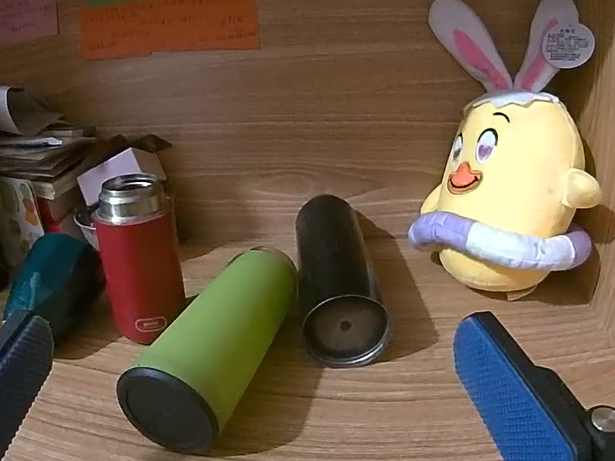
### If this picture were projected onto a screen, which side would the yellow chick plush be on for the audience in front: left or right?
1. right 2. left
1

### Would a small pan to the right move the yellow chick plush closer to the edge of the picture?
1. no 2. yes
1

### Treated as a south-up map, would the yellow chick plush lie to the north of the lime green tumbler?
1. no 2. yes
1

